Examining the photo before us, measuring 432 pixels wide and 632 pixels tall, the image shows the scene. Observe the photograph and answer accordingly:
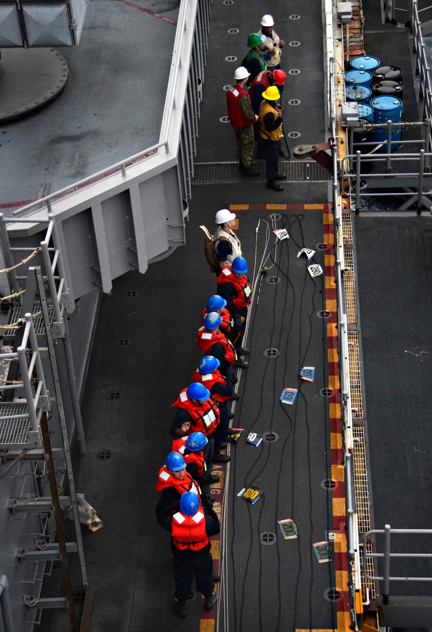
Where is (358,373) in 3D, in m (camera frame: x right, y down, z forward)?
(2.32, 0.93, 14.03)

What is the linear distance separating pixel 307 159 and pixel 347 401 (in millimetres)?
7475

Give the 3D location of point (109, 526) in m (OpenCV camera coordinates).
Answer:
(-1.57, 3.12, 12.78)

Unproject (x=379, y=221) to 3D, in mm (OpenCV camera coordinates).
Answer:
(3074, -1778, 16203)

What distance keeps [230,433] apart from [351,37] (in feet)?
41.8

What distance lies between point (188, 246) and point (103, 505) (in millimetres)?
6045

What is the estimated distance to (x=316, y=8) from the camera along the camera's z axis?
22453mm

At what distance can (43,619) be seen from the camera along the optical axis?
11.8m

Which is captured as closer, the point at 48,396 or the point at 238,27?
the point at 48,396

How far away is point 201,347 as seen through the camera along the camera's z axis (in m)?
13.4

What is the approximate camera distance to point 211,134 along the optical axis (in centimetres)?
1941

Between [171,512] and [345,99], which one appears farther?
[345,99]

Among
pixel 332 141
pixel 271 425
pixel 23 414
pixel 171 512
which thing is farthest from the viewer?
pixel 332 141

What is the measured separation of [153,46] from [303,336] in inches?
224

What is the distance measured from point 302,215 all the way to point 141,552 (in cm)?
781

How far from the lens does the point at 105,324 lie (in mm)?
16031

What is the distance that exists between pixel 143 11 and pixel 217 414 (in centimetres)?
792

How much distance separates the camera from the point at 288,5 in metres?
22.6

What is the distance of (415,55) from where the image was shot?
74.5ft

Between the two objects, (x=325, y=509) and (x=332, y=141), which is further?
(x=332, y=141)

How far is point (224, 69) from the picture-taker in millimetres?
21047

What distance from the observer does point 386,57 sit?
22938 millimetres

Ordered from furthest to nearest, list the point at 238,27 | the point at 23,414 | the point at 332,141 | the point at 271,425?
the point at 238,27 > the point at 332,141 > the point at 271,425 > the point at 23,414
